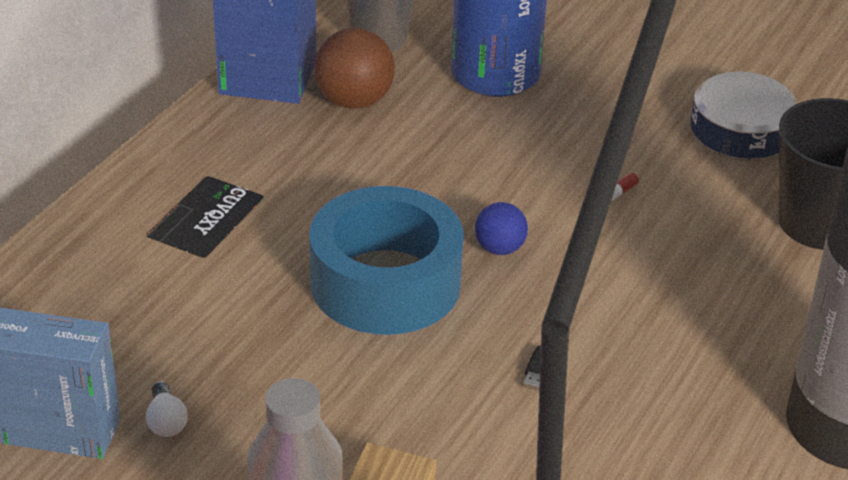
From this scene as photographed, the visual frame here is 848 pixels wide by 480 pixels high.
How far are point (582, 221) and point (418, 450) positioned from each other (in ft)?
1.338

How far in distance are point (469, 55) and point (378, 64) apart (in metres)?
0.084

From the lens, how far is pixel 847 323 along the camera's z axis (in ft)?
3.388

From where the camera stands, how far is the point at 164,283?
122.4 centimetres

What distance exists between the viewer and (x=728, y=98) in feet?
4.479

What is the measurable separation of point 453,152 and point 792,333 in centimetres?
31.8

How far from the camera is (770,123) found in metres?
1.340

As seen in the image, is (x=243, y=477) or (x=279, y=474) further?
(x=243, y=477)

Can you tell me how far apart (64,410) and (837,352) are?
49.0cm

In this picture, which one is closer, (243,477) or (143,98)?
(243,477)

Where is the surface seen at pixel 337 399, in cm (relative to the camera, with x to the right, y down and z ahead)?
(-5.9, 10.8, 113.7)

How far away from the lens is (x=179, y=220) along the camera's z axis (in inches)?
50.37

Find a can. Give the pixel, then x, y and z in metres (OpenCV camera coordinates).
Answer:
(740, 115), at (0.255, -0.100, 1.347)

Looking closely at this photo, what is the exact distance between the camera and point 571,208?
4.281ft

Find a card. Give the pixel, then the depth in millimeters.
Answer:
[205,216], 1284 millimeters

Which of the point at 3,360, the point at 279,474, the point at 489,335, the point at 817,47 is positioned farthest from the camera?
the point at 817,47

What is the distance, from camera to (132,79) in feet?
4.876

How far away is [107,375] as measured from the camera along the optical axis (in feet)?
3.524

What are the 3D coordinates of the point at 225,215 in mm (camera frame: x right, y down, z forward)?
(-153, -19, 1286)
